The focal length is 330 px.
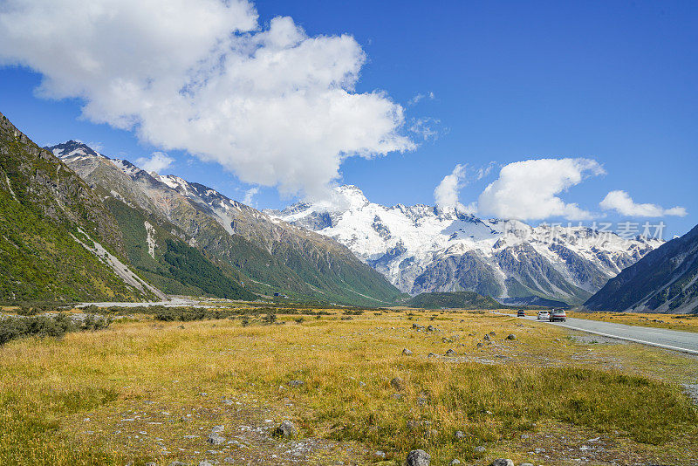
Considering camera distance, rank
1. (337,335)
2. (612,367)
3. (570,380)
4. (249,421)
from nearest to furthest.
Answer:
(249,421) → (570,380) → (612,367) → (337,335)

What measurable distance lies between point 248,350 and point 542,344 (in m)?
26.6

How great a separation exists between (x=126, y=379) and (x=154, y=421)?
6911 mm

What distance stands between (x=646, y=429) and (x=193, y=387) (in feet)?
56.8

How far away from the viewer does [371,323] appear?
5472cm

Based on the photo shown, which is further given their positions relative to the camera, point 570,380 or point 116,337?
point 116,337

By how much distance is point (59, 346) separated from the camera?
2303 cm

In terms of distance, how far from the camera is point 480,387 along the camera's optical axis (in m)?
14.4

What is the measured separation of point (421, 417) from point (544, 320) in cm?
7511

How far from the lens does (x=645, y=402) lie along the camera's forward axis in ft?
37.9

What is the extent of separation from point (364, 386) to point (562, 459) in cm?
877

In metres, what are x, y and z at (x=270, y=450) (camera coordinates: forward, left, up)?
(9.23, 2.19, -6.11)

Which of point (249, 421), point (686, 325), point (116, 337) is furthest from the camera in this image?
point (686, 325)

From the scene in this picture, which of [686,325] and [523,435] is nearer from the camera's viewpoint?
[523,435]

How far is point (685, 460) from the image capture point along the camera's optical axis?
7879 mm

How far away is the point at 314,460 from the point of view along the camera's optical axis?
28.7 ft

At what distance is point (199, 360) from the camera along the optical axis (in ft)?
70.3

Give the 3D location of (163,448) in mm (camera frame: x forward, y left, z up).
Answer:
(8898, 5017, -5843)

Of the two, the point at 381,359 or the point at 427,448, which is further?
the point at 381,359

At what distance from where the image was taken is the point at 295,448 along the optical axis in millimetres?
9461

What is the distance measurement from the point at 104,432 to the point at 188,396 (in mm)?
4429

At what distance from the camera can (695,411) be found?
10484 mm

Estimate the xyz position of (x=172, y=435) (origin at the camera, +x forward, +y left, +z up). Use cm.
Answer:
(1007, 541, -621)
